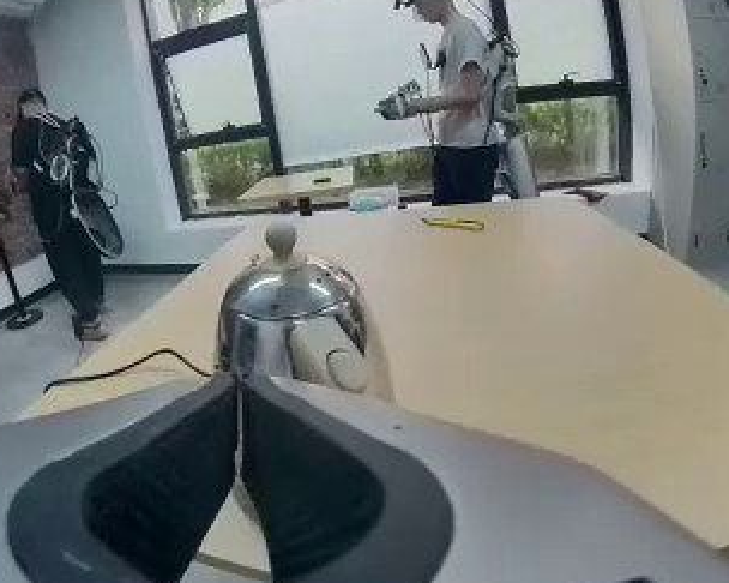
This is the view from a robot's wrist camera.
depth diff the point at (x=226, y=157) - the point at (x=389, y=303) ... 190 centimeters
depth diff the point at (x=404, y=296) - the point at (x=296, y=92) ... -166 centimeters
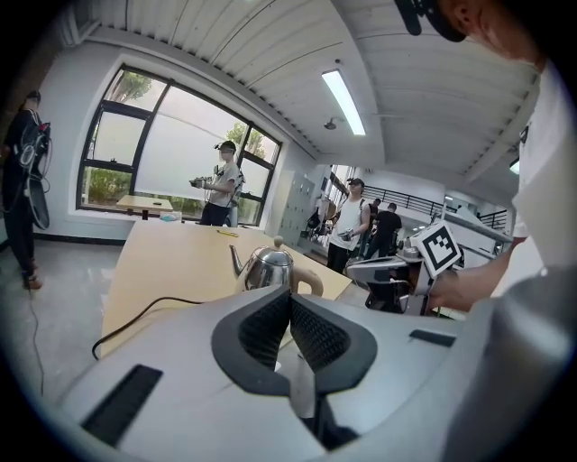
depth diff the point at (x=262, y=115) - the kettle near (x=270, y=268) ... 187 centimeters
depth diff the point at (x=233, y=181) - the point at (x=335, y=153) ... -165 centimeters
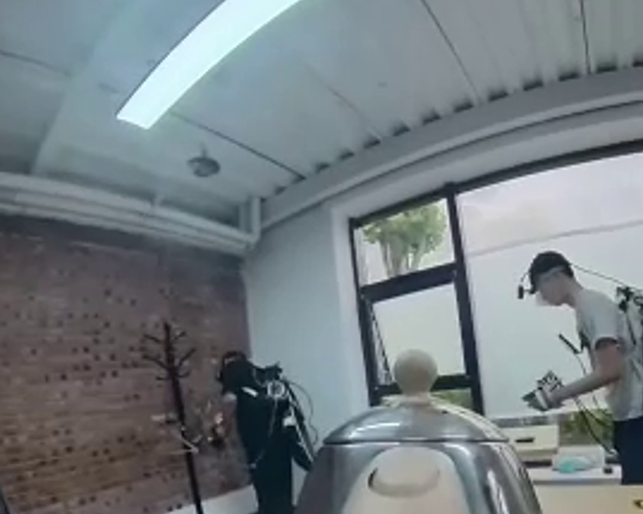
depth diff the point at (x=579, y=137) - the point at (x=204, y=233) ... -92 centimeters
